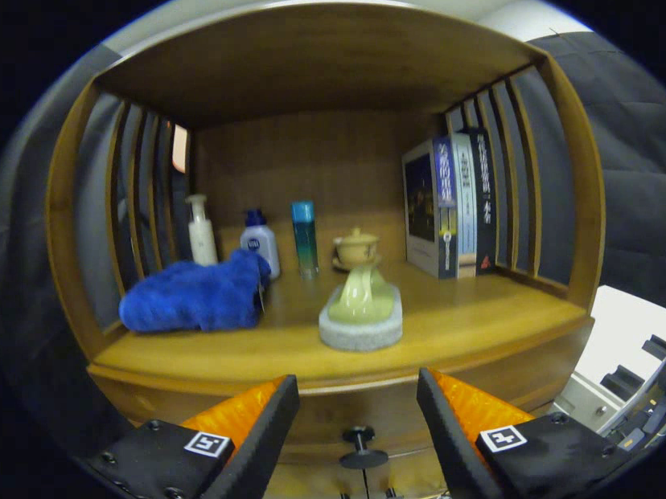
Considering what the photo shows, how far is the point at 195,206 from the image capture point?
41.8cm

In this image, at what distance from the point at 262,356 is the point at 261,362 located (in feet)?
0.033

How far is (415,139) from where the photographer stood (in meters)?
0.485

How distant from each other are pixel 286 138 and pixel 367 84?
20.0 cm

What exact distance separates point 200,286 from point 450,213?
0.337 meters

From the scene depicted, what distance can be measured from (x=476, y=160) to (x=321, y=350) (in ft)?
1.184

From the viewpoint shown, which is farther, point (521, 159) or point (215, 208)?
point (215, 208)

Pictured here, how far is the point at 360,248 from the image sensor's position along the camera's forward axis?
434 mm

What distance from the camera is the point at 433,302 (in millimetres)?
281

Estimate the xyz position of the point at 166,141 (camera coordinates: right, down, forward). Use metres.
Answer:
(-0.292, -0.223, 0.352)

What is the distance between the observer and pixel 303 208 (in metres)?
0.427

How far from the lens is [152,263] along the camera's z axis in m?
0.323

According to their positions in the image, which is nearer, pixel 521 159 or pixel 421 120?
pixel 521 159

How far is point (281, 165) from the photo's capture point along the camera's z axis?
0.485 m

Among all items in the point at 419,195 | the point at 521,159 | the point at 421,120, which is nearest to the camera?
the point at 521,159

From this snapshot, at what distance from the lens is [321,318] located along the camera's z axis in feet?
0.718

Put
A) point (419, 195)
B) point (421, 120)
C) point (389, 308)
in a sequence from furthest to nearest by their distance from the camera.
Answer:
point (421, 120) > point (419, 195) > point (389, 308)

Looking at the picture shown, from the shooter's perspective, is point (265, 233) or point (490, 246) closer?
point (490, 246)

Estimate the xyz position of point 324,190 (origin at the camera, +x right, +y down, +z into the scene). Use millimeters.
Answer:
(-18, -132, 498)

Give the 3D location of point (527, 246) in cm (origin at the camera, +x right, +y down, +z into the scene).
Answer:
(27.9, -1.3, 30.7)

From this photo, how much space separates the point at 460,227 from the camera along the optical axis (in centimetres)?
35.1

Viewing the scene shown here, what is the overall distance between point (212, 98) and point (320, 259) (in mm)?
409

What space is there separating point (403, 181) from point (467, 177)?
0.171 meters
